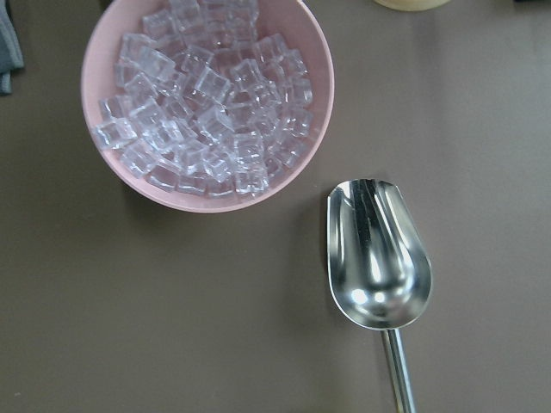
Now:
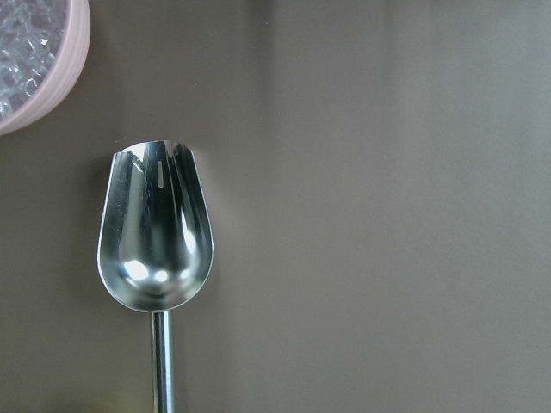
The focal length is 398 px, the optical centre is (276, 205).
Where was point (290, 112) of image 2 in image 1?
[463, 141]
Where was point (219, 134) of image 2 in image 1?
[405, 167]
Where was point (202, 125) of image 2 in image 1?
[390, 161]
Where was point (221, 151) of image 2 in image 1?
[408, 182]
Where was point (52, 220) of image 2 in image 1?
[267, 260]
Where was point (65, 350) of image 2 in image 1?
[288, 376]
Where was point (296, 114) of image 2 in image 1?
[468, 143]
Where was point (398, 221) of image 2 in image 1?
out of view
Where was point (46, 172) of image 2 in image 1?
[259, 218]
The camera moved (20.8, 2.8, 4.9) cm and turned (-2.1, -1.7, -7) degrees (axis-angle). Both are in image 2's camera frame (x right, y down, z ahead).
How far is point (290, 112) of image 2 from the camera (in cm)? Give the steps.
Same point in image 1: (463, 141)
Lens distortion: small
Without the rotation = (463, 141) rotated by (2.1, 1.7, 7) degrees = (486, 149)
Disparity in x = 486 - 290 = 196 px
Pixels from centre = 486 - 276 = 210 px
Depth = (focal length × move right - pixels from centre × move ahead) / disparity = (398 × 20.8 - 210 × 4.9) / 196 = (8278.4 - 1029) / 196 = 7249.4 / 196 = 37.0 cm
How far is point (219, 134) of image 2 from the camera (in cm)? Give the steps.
Same point in image 1: (405, 167)
Lens distortion: small
Without the rotation = (405, 167) rotated by (2.1, 1.7, 7) degrees = (423, 169)
Disparity in x = 423 - 219 = 204 px
Pixels from centre = 423 - 276 = 147 px
Depth = (focal length × move right - pixels from centre × move ahead) / disparity = (398 × 20.8 - 147 × 4.9) / 204 = (8278.4 - 720.3) / 204 = 7558.1 / 204 = 37.0 cm
